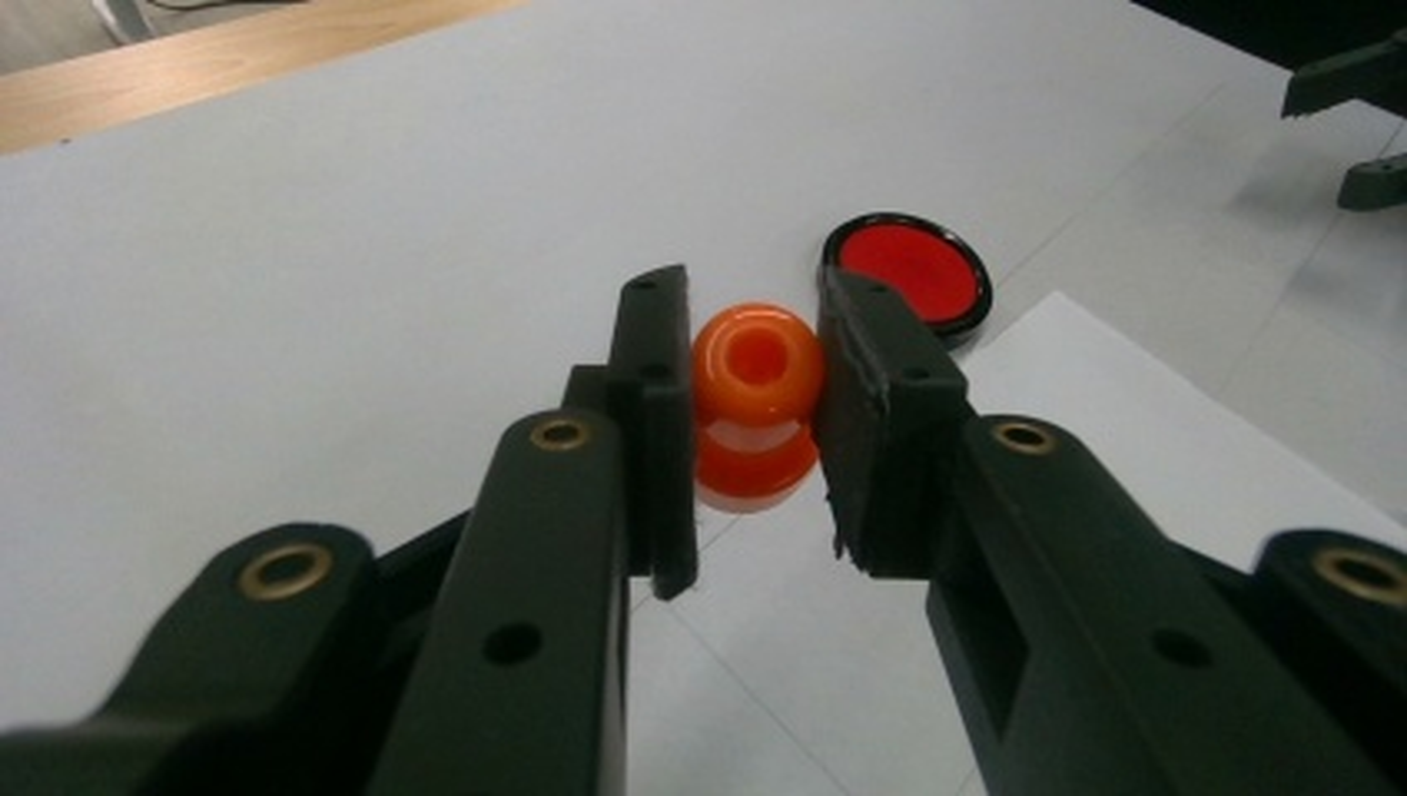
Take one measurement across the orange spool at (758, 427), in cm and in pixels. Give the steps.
Real size ≈ 3.3 cm
Opposite edges: (758, 303), (758, 509)
Size in the image = 509 - 303 = 206 px
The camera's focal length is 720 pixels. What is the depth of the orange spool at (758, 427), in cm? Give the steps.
Depth = focal length · real size / size in the image = 720 · 3.3 / 206 = 11.5 cm
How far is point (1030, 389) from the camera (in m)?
0.27
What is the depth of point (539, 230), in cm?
28.8
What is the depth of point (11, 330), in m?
0.23
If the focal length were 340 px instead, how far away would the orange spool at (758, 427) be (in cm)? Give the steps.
Depth = focal length · real size / size in the image = 340 · 3.3 / 206 = 5.4 cm
